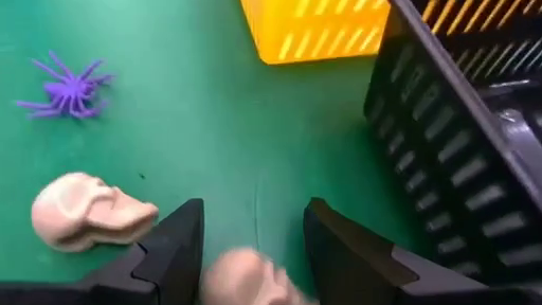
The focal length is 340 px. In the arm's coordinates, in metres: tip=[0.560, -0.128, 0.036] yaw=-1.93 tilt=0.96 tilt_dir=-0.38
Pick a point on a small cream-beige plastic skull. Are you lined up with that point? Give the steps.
Small cream-beige plastic skull: pixel (250, 288)
Where the gripper would land if it went straight down: (252, 223)
Offset right in the picture ≈ -0.004 m
Offset up in the picture ≈ -0.025 m
Picture right, in the arm's axes = (cos(yaw), sin(yaw)) = (cos(-1.93), sin(-1.93)) = (-0.352, -0.936)
Picture up, in the arm's axes = (-sin(yaw), cos(yaw)) = (0.936, -0.352)
Move = offset right × picture right + offset up × picture up = -0.004 × (-0.352, -0.936) + (-0.025) × (0.936, -0.352) = (-0.022, 0.013) m
Target = tip + move = (0.560, -0.128) + (-0.022, 0.013) = (0.538, -0.115) m
Length of the move = √((-0.022)² + 0.013²) = 0.026 m
Lined up (within 0.02 m)? 0.026 ≥ 0.02, so no
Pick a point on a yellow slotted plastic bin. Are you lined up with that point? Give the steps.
Yellow slotted plastic bin: pixel (325, 12)
Where the gripper would land if it went straight down: (252, 223)
Offset right in the picture ≈ 0.026 m
Offset up in the picture ≈ 0.070 m
Picture right, in the arm's axes = (cos(yaw), sin(yaw)) = (cos(-1.93), sin(-1.93)) = (-0.352, -0.936)
Picture up, in the arm's axes = (-sin(yaw), cos(yaw)) = (0.936, -0.352)
Move = offset right × picture right + offset up × picture up = 0.026 × (-0.352, -0.936) + 0.070 × (0.936, -0.352) = (0.056, -0.049) m
Target = tip + move = (0.560, -0.128) + (0.056, -0.049) = (0.616, -0.177) m
Length of the move = √(0.056² + (-0.049)²) = 0.074 m
Lined up (within 0.02 m)? 0.074 ≥ 0.02, so no
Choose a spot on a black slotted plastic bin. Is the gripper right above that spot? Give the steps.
Black slotted plastic bin: pixel (472, 102)
Where the gripper would land if it went straight down: (252, 223)
Offset right in the picture ≈ 0.046 m
Offset up in the picture ≈ 0.009 m
Picture right, in the arm's axes = (cos(yaw), sin(yaw)) = (cos(-1.93), sin(-1.93)) = (-0.352, -0.936)
Picture up, in the arm's axes = (-sin(yaw), cos(yaw)) = (0.936, -0.352)
Move = offset right × picture right + offset up × picture up = 0.046 × (-0.352, -0.936) + 0.009 × (0.936, -0.352) = (-0.008, -0.046) m
Target = tip + move = (0.560, -0.128) + (-0.008, -0.046) = (0.552, -0.174) m
Length of the move = √((-0.008)² + (-0.046)²) = 0.047 m
Lined up (within 0.02 m)? 0.047 ≥ 0.02, so no
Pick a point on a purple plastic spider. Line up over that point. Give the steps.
Purple plastic spider: pixel (68, 90)
Where the gripper would land if it went straight down: (252, 223)
Offset right in the picture ≈ -0.069 m
Offset up in the picture ≈ 0.045 m
Picture right, in the arm's axes = (cos(yaw), sin(yaw)) = (cos(-1.93), sin(-1.93)) = (-0.352, -0.936)
Picture up, in the arm's axes = (-sin(yaw), cos(yaw)) = (0.936, -0.352)
Move = offset right × picture right + offset up × picture up = -0.069 × (-0.352, -0.936) + 0.045 × (0.936, -0.352) = (0.066, 0.049) m
Target = tip + move = (0.560, -0.128) + (0.066, 0.049) = (0.626, -0.079) m
Length of the move = √(0.066² + 0.049²) = 0.082 m
Lined up already (within 0.02 m)? 0.082 ≥ 0.02, so no
